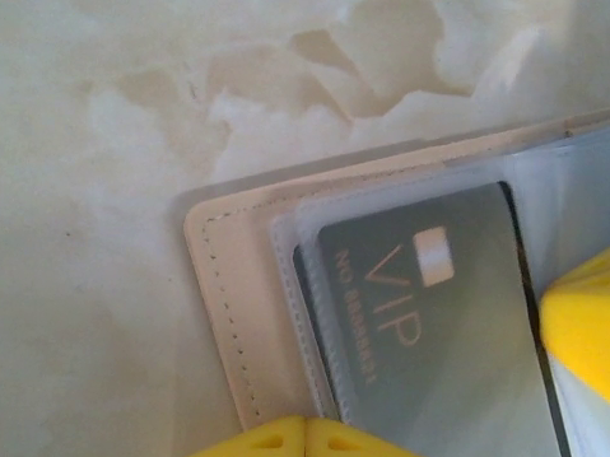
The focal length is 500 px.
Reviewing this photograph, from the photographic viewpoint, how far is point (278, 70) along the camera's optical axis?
10.3 centimetres

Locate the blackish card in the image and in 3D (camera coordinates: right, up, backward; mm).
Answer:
(437, 334), at (28, -22, -105)

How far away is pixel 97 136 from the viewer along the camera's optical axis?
3.43 inches

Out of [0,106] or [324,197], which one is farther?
[324,197]

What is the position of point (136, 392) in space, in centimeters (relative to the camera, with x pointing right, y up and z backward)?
(-2.9, -2.8, -8.5)

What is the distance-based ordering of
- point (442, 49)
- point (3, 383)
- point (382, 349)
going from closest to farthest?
point (3, 383)
point (382, 349)
point (442, 49)

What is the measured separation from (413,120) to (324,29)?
0.091 feet

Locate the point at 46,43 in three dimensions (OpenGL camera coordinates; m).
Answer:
(-0.044, 0.031, -0.086)

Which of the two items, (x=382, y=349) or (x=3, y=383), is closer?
(x=3, y=383)

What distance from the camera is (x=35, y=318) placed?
0.080m

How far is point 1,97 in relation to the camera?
0.082 meters

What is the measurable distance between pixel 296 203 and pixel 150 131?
0.030 metres

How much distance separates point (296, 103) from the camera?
103mm

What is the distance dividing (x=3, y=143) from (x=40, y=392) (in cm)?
4.1

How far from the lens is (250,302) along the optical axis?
0.094 metres

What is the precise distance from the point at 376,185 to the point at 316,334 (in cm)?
3.4

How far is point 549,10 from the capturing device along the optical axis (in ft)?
0.450

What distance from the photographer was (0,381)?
7.7cm
